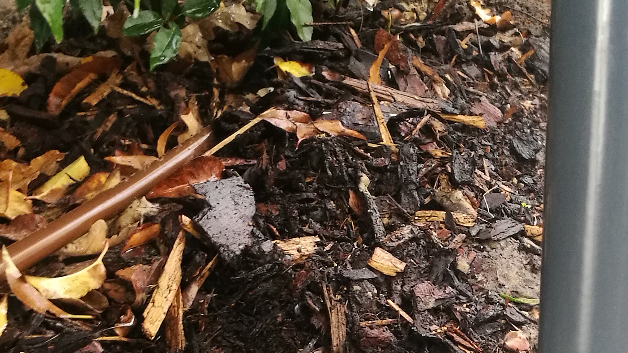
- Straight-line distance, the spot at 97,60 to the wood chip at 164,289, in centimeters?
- Approximately 29.8 cm.
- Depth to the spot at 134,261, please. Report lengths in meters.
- 1.164 m.
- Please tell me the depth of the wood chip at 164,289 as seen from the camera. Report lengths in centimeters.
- That's 114.6 cm.
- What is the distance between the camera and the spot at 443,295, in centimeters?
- About 120.6 cm.
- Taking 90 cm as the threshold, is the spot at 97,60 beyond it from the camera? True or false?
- true
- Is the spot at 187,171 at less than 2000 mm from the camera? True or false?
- true
